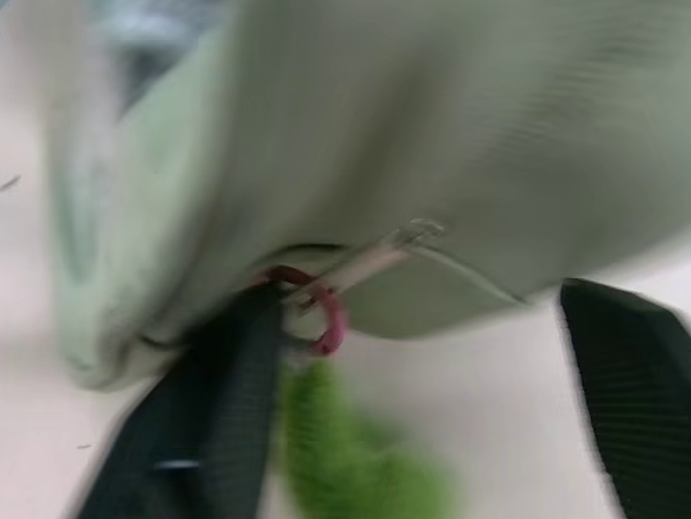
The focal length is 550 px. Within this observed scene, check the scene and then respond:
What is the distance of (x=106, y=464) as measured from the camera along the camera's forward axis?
0.066 meters

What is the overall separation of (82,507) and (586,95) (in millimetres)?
76

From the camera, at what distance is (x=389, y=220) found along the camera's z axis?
3.48 inches

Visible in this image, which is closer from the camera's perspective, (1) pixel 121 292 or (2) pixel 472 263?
(1) pixel 121 292

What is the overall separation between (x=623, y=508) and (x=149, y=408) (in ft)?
0.211

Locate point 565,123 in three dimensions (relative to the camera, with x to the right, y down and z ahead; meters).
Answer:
(0.028, -0.017, 0.067)

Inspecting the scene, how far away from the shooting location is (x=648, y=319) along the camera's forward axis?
0.075 metres

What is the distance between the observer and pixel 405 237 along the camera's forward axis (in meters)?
0.092

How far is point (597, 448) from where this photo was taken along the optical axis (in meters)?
0.082

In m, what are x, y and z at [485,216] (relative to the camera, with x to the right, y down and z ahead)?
(0.022, -0.007, 0.087)

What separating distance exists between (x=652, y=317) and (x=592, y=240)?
0.018 metres

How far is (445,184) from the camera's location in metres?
0.079

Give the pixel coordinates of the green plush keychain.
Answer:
[356, 470]

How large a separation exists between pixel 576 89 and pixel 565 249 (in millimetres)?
35

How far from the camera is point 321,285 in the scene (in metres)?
0.105

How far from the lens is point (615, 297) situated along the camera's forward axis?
0.079 m
